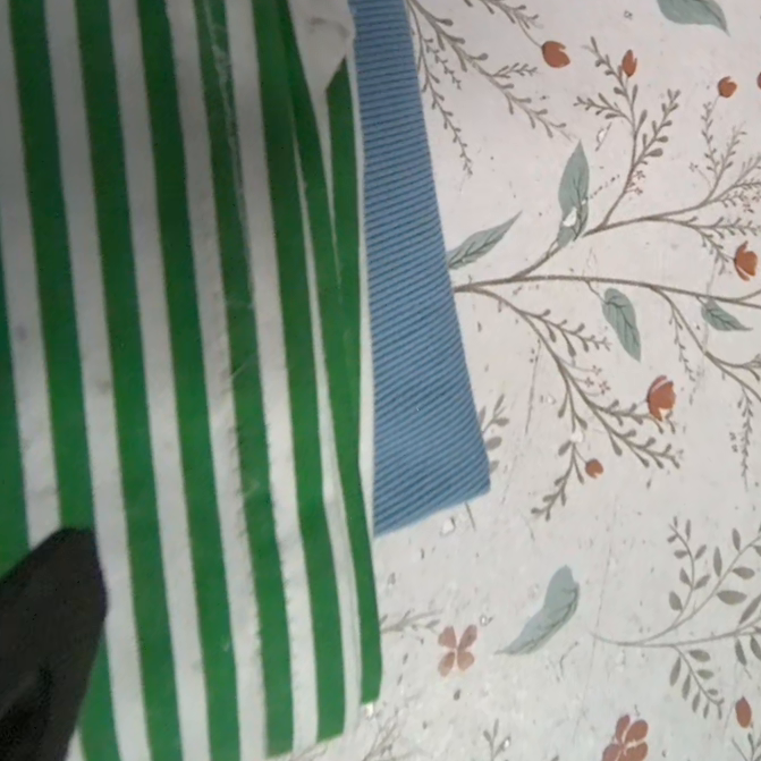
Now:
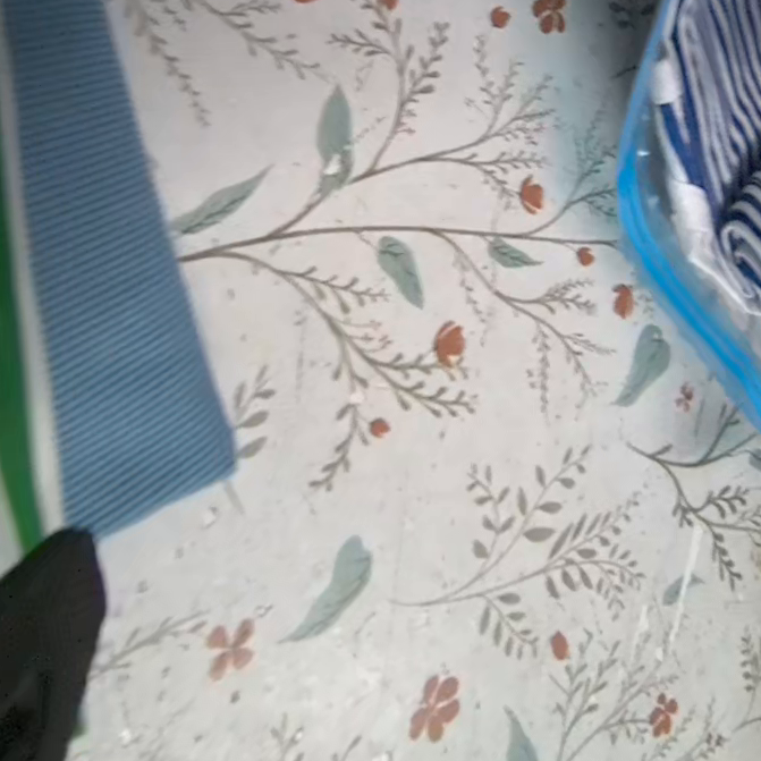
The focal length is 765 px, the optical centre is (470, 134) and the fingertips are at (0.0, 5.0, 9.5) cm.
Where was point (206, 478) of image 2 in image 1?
[469, 492]
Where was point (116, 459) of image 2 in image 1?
[406, 465]
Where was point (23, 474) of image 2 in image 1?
[354, 469]
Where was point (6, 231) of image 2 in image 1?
[356, 264]
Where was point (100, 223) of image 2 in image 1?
[406, 260]
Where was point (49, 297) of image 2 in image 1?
[374, 321]
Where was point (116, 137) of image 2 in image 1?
[419, 186]
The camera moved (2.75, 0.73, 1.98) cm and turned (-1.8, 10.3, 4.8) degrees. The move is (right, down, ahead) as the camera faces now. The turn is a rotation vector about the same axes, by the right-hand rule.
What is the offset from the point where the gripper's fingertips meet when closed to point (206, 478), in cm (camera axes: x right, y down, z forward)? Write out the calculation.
Match in image 1: (469, 492)
Lens distortion: small
With the camera's turn undone = (469, 492) rotated by (1.8, -10.3, -4.8) degrees = (360, 472)
Parallax in x = 360 - 206 = 154 px
Pixels from centre = 360 - 470 = -110 px
Depth = (focal length × move right - pixels from centre × move ahead) / parallax = (765 × 2.75 - (-110) × 1.98) / 154 = (2103.75 - (-217.8)) / 154 = 2321.55 / 154 = 15.1 cm
Right of the camera ≈ -5.2 cm
Down from the camera ≈ 6.4 cm
Offset = (right, down, depth) - fingertips = (-5.2, 6.4, 15.1) - (0.0, 5.0, 9.5) = (-5.2, 1.4, 5.6) cm
If I closed now, would that point be between the fingertips? no
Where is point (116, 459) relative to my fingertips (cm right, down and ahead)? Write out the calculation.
Match in image 1: (406, 465)
Lens distortion: small
With the camera's turn undone = (406, 465) rotated by (1.8, -10.3, -4.8) degrees = (294, 456)
Parallax in x = 294 - 116 = 178 px
Pixels from centre = 294 - 470 = -176 px
Depth = (focal length × move right - pixels from centre × move ahead) / parallax = (765 × 2.75 - (-176) × 1.98) / 178 = (2103.75 - (-348.48)) / 178 = 2452.23 / 178 = 13.8 cm
Right of the camera ≈ -6.4 cm
Down from the camera ≈ 5.5 cm
Offset = (right, down, depth) - fingertips = (-6.4, 5.5, 13.8) - (0.0, 5.0, 9.5) = (-6.4, 0.5, 4.3) cm
If I closed now, would that point be between the fingertips? no
